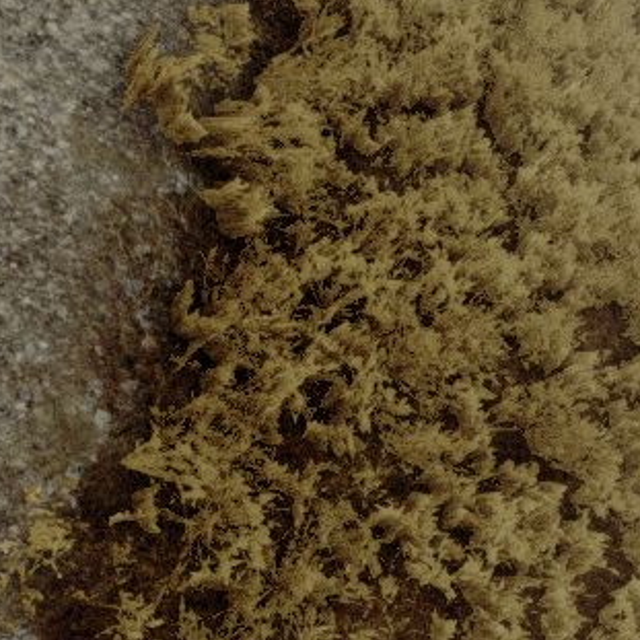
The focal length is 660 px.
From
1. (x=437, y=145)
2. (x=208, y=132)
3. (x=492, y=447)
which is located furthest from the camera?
(x=437, y=145)

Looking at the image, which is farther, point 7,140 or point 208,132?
point 208,132

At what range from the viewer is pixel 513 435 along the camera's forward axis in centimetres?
466

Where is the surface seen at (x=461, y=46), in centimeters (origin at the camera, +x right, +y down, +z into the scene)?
(128, -239, 574)

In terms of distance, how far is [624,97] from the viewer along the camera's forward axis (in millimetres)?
6320

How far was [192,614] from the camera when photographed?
3265mm

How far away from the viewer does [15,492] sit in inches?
123

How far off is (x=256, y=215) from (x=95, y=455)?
1663 mm

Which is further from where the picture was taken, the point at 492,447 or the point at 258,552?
the point at 492,447

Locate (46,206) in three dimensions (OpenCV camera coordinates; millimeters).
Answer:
(-1290, -543, 3587)

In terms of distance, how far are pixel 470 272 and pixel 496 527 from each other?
70.6 inches

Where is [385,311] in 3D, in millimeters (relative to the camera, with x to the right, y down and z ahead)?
(435, -43, 4081)

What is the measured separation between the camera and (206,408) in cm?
375

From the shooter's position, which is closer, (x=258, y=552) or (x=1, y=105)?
(x=258, y=552)

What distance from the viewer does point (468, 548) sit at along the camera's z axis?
400cm

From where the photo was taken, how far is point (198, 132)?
397 centimetres

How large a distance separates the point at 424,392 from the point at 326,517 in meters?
1.07

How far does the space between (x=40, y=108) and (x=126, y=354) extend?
1332 mm

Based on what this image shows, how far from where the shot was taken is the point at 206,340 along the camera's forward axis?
152 inches

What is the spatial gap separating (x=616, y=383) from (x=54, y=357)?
4.15 metres

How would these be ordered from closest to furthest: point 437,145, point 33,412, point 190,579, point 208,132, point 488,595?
point 33,412, point 190,579, point 488,595, point 208,132, point 437,145

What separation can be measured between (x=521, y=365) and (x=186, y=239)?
259cm

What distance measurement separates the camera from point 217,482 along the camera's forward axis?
337cm
